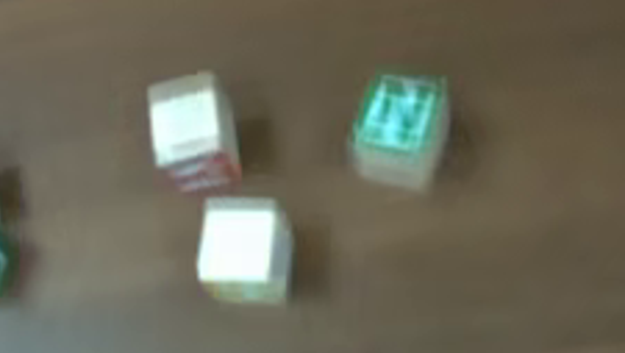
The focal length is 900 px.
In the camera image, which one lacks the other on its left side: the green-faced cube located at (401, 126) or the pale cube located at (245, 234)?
the pale cube
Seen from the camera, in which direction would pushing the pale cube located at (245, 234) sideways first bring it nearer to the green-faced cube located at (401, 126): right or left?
right
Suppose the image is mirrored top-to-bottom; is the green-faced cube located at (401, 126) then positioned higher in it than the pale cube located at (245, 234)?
no
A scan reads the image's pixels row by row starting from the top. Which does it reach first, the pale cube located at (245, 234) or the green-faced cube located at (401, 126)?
the green-faced cube
